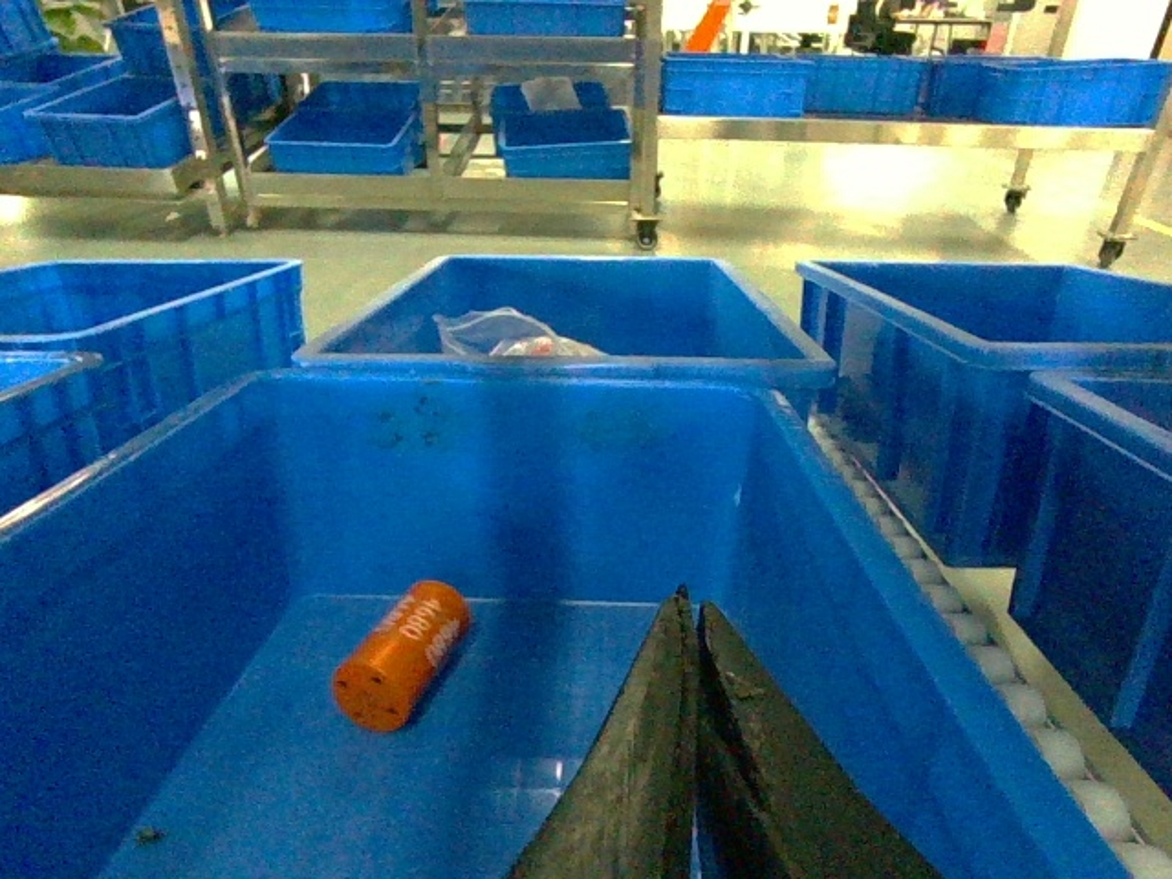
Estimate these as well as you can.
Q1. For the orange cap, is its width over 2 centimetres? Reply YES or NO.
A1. YES

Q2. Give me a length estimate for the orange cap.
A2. ~9.3 centimetres

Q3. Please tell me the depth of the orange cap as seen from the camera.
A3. ~39.6 centimetres

